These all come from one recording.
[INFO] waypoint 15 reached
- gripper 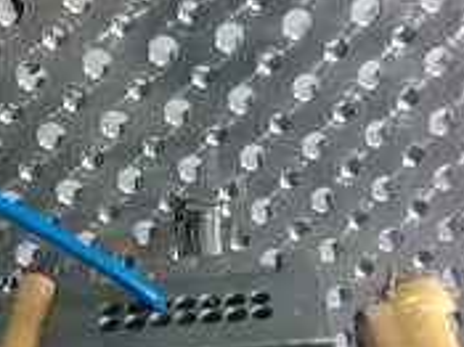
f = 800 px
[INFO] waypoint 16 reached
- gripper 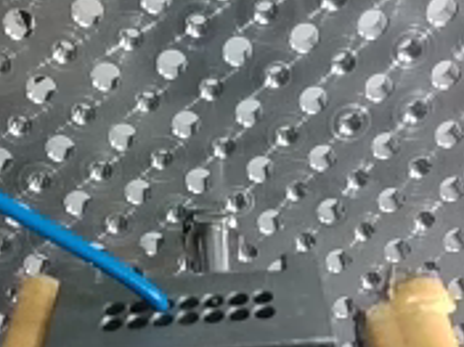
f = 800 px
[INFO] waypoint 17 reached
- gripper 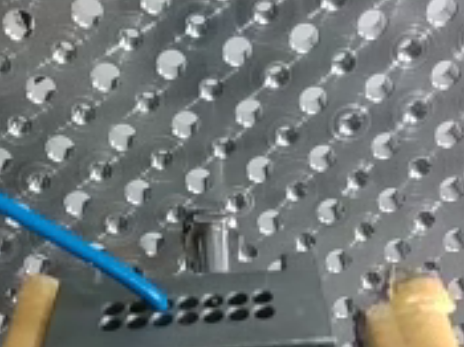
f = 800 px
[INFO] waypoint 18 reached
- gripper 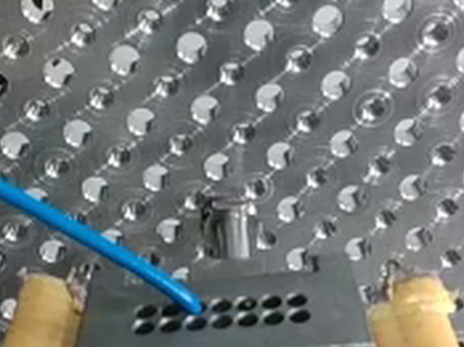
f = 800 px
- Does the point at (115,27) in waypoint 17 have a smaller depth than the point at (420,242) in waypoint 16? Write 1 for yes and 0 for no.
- 1
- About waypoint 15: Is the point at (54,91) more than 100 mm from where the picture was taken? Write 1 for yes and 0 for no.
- 1
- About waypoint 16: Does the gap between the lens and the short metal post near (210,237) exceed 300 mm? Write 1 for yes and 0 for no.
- 0
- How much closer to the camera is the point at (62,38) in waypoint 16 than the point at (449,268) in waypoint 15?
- 44 mm
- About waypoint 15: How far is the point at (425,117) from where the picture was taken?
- 244 mm
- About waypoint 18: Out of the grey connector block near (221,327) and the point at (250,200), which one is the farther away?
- The point at (250,200)
